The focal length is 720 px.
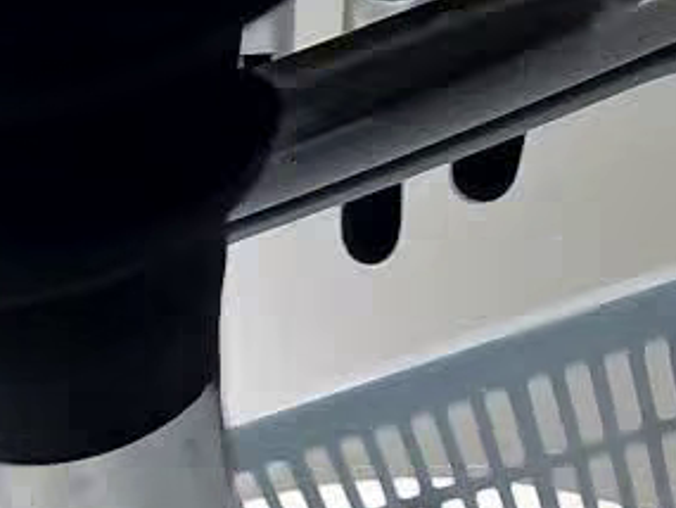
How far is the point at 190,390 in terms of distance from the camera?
0.079 metres

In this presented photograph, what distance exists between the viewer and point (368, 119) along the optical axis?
0.290 ft

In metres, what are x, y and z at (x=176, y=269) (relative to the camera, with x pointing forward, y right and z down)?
(0.067, -0.015, 0.001)

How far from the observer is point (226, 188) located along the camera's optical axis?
0.065 metres

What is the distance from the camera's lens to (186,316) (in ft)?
0.239

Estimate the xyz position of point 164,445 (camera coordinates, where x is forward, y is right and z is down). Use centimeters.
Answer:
(7.9, -2.0, 2.2)

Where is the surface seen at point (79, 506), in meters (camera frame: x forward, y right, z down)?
(0.078, -0.030, 0.029)

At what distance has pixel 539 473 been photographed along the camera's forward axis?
31.2 cm

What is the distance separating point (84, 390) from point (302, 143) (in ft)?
0.131

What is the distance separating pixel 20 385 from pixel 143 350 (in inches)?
0.49

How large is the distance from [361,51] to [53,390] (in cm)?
5.2

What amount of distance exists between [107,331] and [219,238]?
0.046 feet

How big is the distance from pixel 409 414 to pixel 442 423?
1.5 cm

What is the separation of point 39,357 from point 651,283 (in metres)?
0.283

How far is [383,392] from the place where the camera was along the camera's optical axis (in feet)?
0.970

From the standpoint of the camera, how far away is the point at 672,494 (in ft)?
1.062

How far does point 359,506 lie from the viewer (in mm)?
305

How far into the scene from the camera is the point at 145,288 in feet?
0.214
